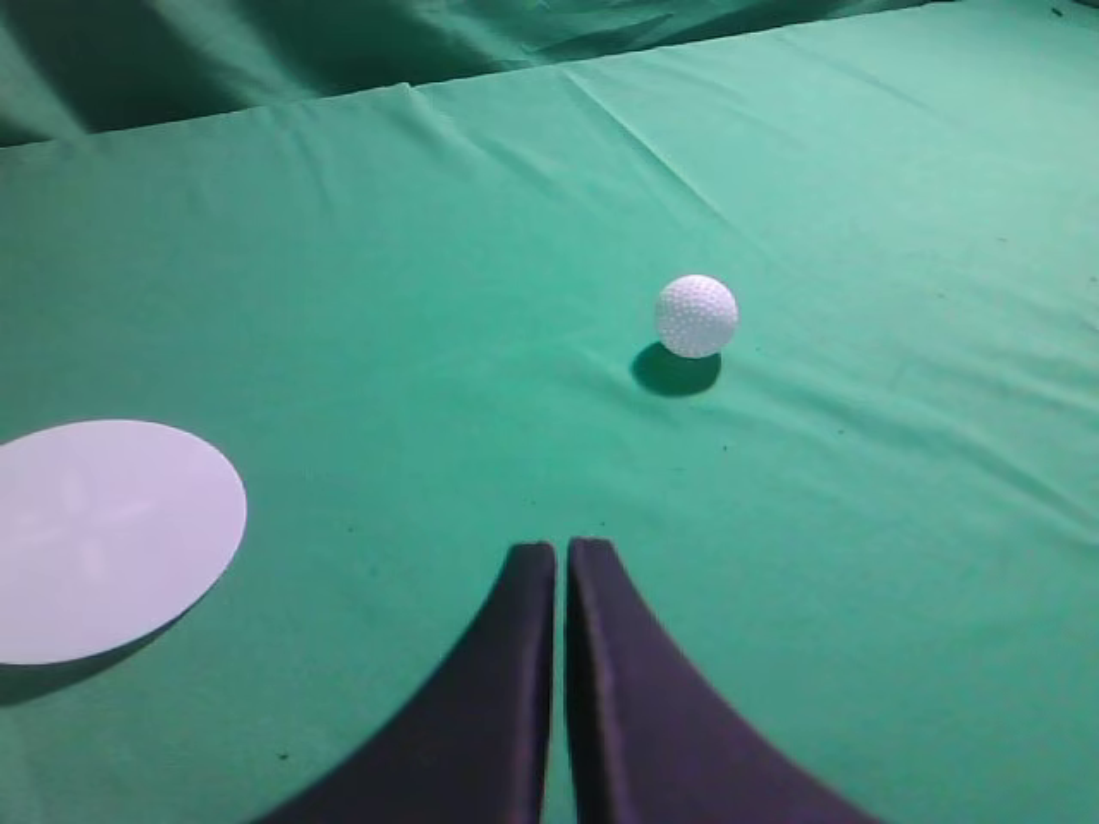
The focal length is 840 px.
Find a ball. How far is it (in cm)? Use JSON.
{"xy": [696, 304], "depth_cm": 39.4}
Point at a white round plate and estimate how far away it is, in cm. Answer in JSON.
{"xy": [124, 514], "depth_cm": 33.9}
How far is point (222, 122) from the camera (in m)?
0.644
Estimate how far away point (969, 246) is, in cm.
49.8
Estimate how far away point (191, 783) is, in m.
0.263
